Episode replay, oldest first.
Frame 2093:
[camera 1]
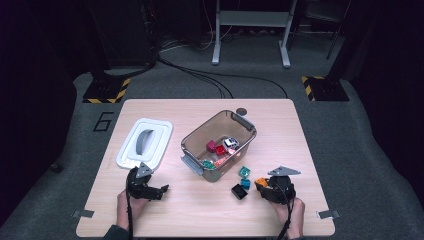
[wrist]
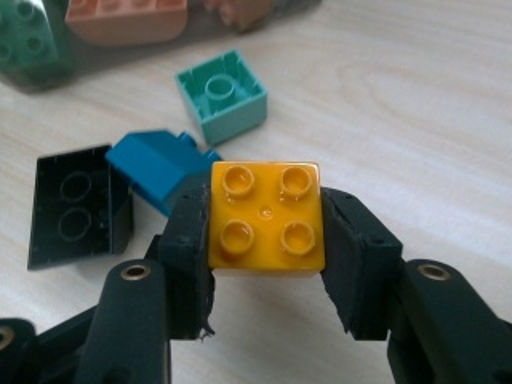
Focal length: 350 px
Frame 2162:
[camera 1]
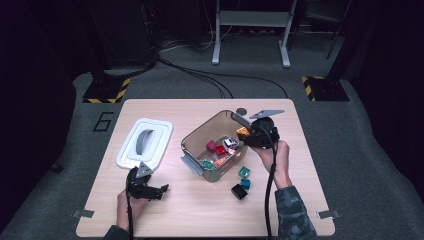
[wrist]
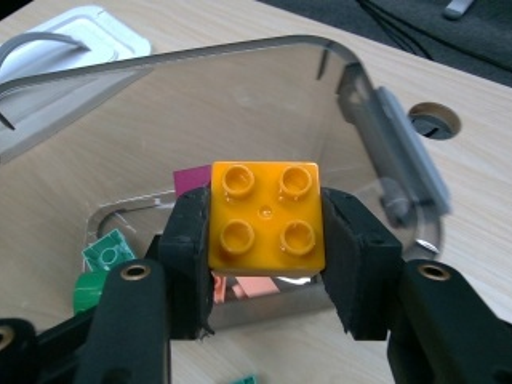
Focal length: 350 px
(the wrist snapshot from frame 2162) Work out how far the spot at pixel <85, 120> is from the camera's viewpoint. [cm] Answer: 23.3
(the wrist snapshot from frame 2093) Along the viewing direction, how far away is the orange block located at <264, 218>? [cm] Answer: 9.6
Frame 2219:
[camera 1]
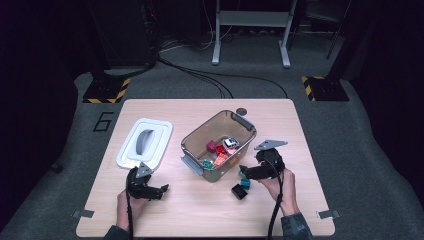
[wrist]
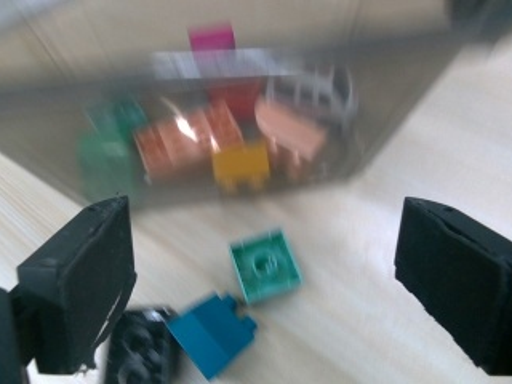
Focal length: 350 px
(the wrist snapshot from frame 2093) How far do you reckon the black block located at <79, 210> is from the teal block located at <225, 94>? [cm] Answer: 8.1
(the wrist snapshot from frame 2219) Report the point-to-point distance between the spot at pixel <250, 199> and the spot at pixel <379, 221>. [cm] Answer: 8.2
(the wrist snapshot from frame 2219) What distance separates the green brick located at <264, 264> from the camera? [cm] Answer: 19.3
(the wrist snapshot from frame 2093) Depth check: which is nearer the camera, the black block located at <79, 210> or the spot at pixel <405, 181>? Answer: black block located at <79, 210>
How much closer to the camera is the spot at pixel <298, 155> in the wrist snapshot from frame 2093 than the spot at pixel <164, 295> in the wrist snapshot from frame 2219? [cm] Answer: 3.7
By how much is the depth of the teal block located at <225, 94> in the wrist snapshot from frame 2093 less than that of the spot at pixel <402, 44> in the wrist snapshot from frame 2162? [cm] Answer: 122.5
